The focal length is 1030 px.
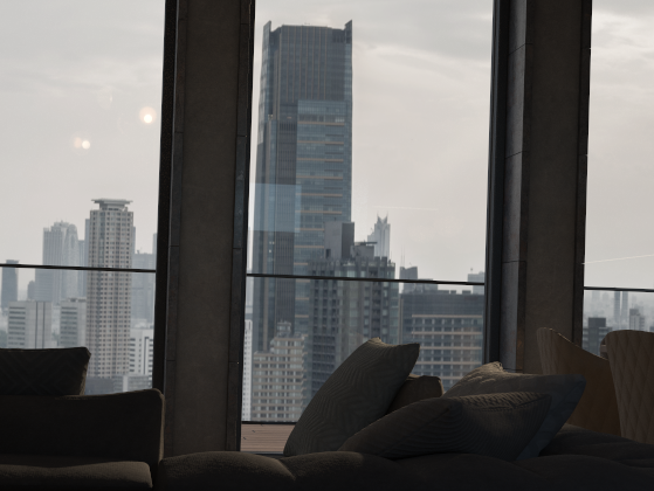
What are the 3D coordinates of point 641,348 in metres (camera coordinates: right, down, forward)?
(0.98, 0.33, 3.29)

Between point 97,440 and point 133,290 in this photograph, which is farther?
point 133,290

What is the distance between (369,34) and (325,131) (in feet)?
2.01

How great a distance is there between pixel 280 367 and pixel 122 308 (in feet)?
3.09

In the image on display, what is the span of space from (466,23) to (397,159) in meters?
0.89

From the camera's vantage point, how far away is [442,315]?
5970mm

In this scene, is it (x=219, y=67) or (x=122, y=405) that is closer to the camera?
(x=122, y=405)

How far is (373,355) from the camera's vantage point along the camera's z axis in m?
3.07

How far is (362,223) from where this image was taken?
591 cm

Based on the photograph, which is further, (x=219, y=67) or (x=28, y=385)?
(x=219, y=67)

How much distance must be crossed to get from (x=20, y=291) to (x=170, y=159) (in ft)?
3.58

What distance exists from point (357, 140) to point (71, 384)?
13.9 feet

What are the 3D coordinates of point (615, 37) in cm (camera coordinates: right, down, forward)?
(169, -121, 629)

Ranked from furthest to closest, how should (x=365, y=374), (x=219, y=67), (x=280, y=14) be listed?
(x=280, y=14) > (x=219, y=67) > (x=365, y=374)

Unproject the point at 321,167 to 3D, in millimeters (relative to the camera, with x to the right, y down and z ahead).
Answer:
(-37, -437, 5890)

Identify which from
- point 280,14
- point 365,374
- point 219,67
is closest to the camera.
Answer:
point 365,374

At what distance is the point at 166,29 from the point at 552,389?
4.02 meters

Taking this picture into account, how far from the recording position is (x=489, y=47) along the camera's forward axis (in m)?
6.13

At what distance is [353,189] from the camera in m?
5.92

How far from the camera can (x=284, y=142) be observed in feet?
19.2

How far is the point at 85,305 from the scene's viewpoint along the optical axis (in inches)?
220

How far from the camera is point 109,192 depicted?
18.5 ft

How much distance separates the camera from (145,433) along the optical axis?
1794 millimetres
